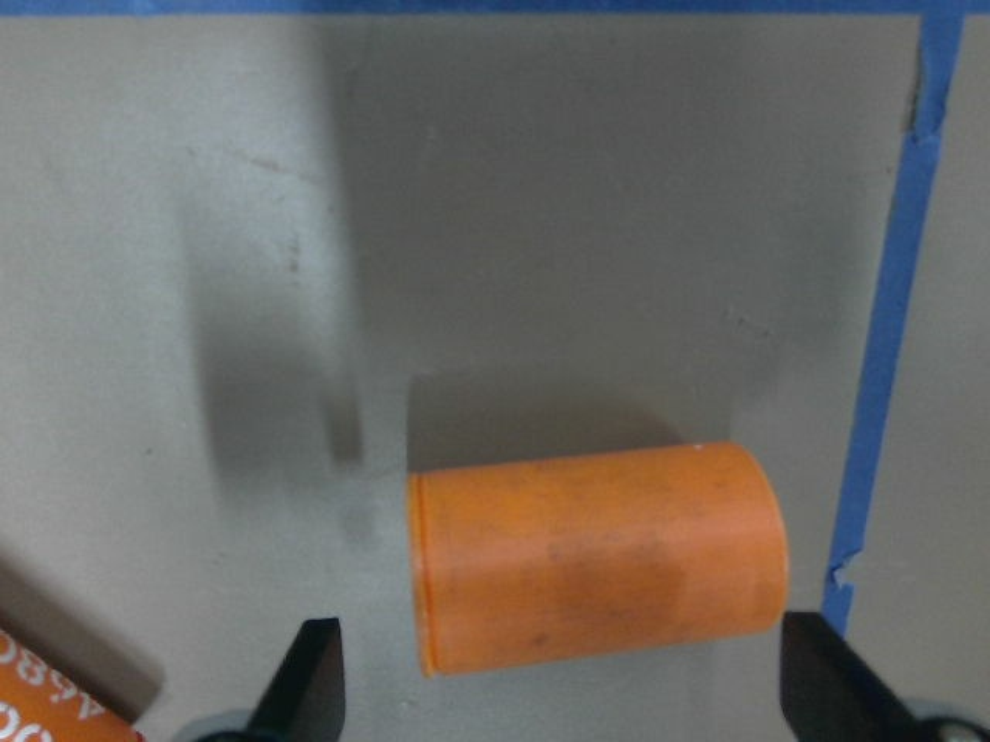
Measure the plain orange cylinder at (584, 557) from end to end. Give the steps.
Actual size ≈ 8.7 cm
Endpoints: (413, 575), (785, 536)
Size in pixels = √((785 - 413)² + (575 - 536)²) = 374 px
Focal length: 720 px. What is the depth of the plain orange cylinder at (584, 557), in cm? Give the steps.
Distance = focal length · actual size / size in pixels = 720 · 8.7 / 374 = 16.7 cm
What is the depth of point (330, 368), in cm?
17.4
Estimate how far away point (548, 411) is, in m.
0.186
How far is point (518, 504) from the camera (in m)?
0.167
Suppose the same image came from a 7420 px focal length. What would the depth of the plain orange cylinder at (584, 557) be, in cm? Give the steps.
Distance = focal length · actual size / size in pixels = 7420 · 8.7 / 374 = 172.6 cm
